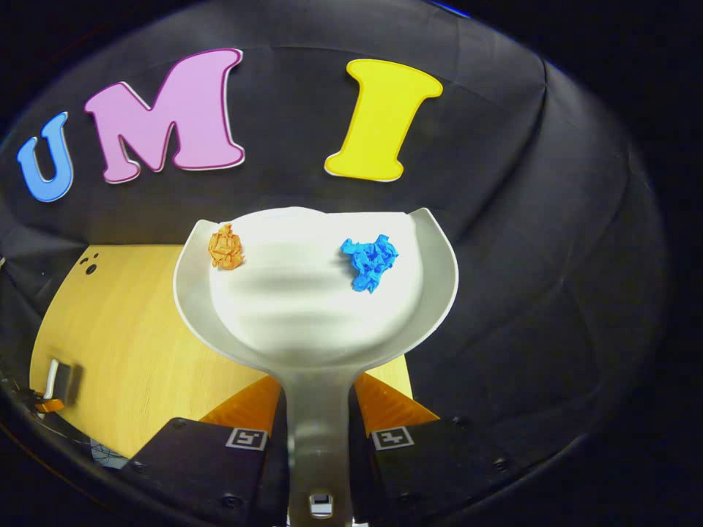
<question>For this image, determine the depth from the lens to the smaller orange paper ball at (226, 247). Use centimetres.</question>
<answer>17.1 cm, roughly.</answer>
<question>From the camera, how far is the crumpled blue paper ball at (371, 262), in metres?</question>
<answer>Estimated at 0.180 m.</answer>
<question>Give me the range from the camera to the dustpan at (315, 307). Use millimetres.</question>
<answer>162 mm or so.</answer>
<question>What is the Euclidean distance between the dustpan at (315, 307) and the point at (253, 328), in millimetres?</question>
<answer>Estimated: 48 mm.</answer>
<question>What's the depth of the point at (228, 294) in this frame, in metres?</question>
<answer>I'd say 0.159 m.</answer>
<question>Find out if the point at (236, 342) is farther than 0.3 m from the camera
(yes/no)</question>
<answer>No.</answer>
